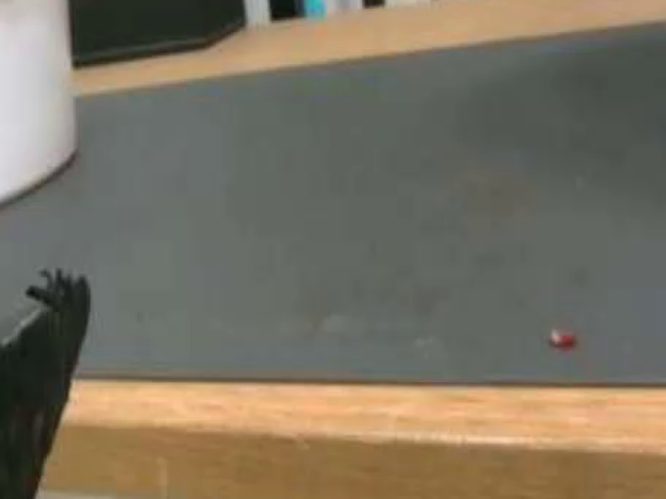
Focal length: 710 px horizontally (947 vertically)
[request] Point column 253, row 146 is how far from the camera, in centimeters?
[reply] 46.7
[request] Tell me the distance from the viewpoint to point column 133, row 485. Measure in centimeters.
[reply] 27.0
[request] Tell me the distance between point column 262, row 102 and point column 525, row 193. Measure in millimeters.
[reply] 269
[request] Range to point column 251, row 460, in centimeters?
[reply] 25.2
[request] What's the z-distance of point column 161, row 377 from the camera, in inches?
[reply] 10.7
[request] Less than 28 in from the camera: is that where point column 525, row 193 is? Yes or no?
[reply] Yes.
